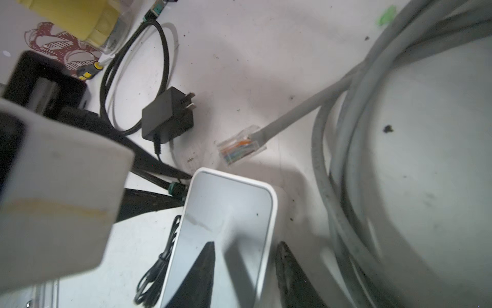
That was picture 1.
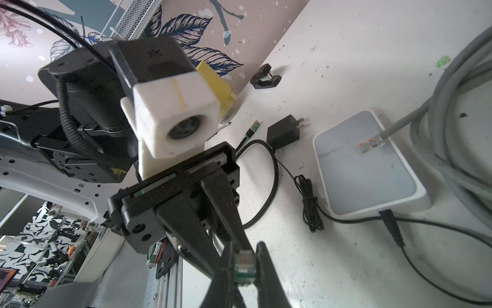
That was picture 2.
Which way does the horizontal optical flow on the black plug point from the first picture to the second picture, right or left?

right

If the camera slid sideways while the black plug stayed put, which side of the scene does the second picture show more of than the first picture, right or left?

left

